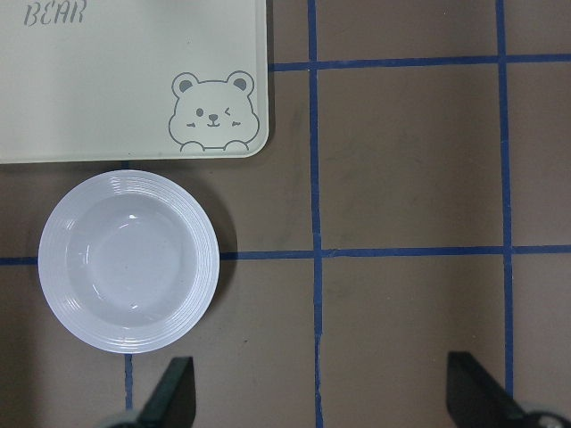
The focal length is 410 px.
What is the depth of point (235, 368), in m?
0.526
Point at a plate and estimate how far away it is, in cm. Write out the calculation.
Position in the image: (129, 256)
Endpoints: (128, 170), (128, 352)
Span in the image = 352 - 170 = 182 px
Physical span ≈ 22.1 cm
Depth = focal length × physical span / span in the image = 410 × 22.1 / 182 = 49.8 cm
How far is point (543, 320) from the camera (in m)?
0.516
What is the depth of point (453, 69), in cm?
51.7
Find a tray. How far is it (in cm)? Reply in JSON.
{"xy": [108, 79], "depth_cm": 52.6}
